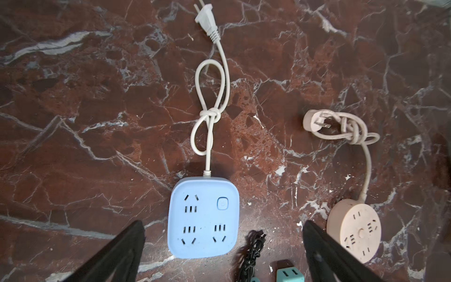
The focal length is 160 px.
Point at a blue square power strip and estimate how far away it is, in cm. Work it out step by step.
Position in the image: (204, 206)
Edges: (168, 216), (238, 219)
Span in pixels = √((238 − 168)² + (219 − 216)²) = 70 px
True span ≈ 9.8 cm
Depth = focal length × true span / span in pixels = 160 × 9.8 / 70 = 22.4 cm
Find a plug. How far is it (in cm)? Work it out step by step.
Position in the image: (315, 116)
Edges: (316, 110), (316, 131)
Span in pixels = 131 − 110 = 21 px
True span ≈ 3.5 cm
Depth = focal length × true span / span in pixels = 160 × 3.5 / 21 = 26.7 cm
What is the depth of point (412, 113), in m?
0.381
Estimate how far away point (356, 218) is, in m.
0.287
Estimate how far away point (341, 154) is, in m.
0.321
